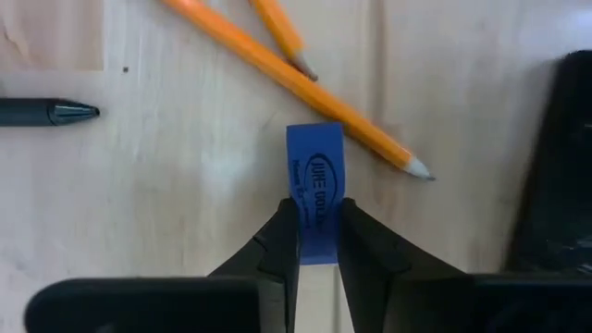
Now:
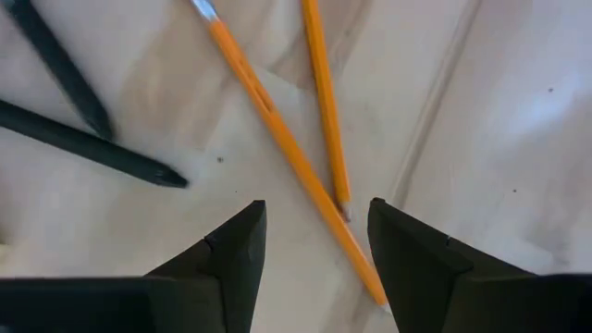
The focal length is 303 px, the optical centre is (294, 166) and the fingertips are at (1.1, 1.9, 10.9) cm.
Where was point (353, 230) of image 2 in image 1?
[329, 87]
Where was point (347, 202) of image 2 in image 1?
[302, 54]
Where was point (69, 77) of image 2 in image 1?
out of view
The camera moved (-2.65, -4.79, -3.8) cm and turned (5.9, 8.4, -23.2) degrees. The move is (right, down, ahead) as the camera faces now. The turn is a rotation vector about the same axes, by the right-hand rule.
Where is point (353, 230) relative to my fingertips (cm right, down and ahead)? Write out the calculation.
Match in image 1: (329, 87)
Lens distortion: small
Without the rotation = (329, 87) rotated by (-5.9, -8.4, 23.2) degrees = (307, 130)
Shift in y = 130 - 230 = -100 px
Pixels from centre = 130 - 166 = -36 px
Depth = (focal length * move down - pixels from centre * move ahead) / shift = (303 * (-4.79) - (-36) * (-3.8)) / (-100) = (-1451.37 - 136.8) / (-100) = -1588.17 / (-100) = 15.9 cm
Right of the camera = (x - centre x) * depth / focal length = (353 - 294) * 15.9 / 303 = 3.1 cm
Down from the camera = (y - centre y) * depth / focal length = (230 - 166) * 15.9 / 303 = 3.4 cm
Offset = (right, down, depth) - fingertips = (3.1, 3.4, 15.9) - (1.1, 1.9, 10.9) = (2.0, 1.5, 5.0) cm
Between the fingers? no
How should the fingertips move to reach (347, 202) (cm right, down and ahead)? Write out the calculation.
Match in image 1: (302, 54)
Lens distortion: small
Without the rotation = (302, 54) rotated by (-5.9, -8.4, 23.2) degrees = (295, 91)
Shift in y = 91 - 202 = -111 px
Pixels from centre = 91 - 166 = -75 px
Depth = (focal length * move down - pixels from centre * move ahead) / shift = (303 * (-4.79) - (-75) * (-3.8)) / (-111) = (-1451.37 - 285) / (-111) = -1736.37 / (-111) = 15.6 cm
Right of the camera = (x - centre x) * depth / focal length = (347 - 294) * 15.6 / 303 = 2.7 cm
Down from the camera = (y - centre y) * depth / focal length = (202 - 166) * 15.6 / 303 = 1.9 cm
Offset = (right, down, depth) - fingertips = (2.7, 1.9, 15.6) - (1.1, 1.9, 10.9) = (1.6, 0.0, 4.7) cm
Between the fingers? no
